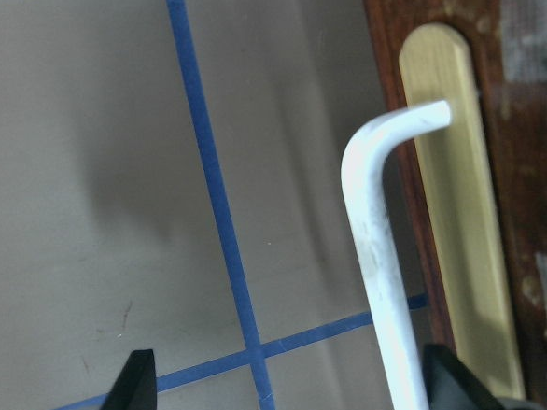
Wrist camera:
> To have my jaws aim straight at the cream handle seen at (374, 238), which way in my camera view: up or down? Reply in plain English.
Shift up, then it points at the cream handle seen at (374, 238).
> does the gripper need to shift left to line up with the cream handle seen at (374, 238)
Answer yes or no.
no
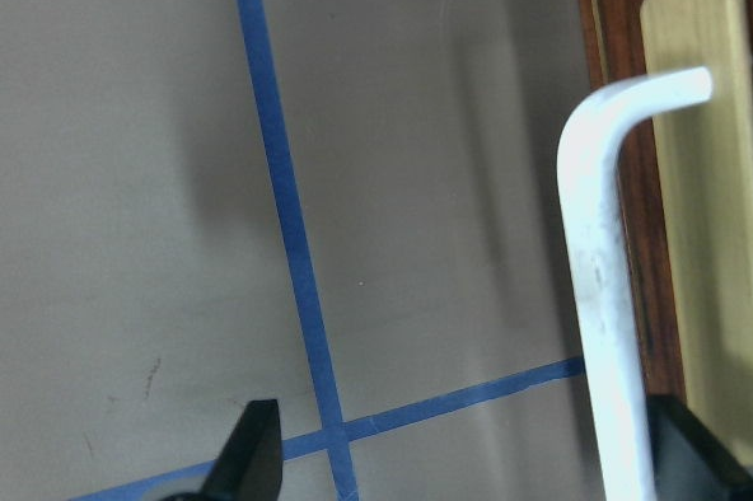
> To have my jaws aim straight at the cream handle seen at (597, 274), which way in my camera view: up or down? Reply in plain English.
Shift up, then it points at the cream handle seen at (597, 274).
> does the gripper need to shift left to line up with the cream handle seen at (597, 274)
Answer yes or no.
no
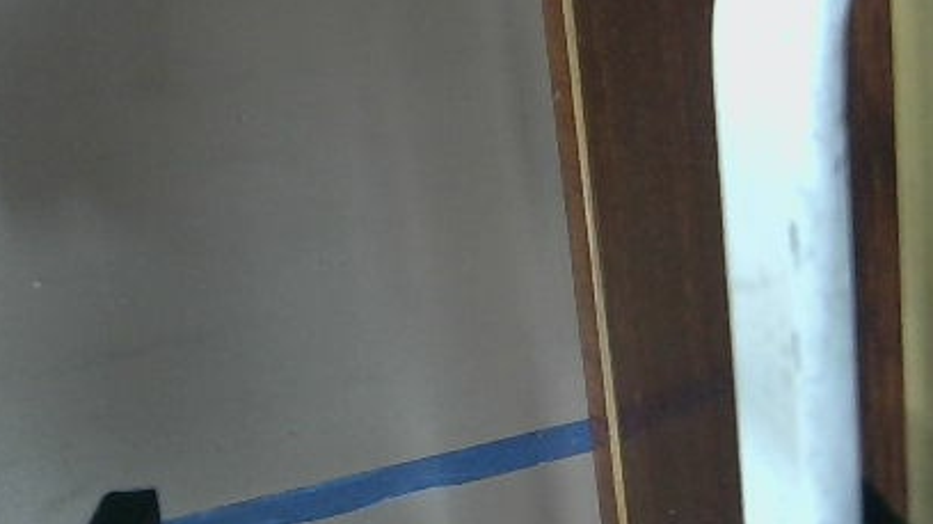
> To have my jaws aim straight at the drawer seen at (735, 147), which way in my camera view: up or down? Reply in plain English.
Shift up, then it points at the drawer seen at (735, 147).
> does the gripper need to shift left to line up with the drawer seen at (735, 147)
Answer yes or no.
no
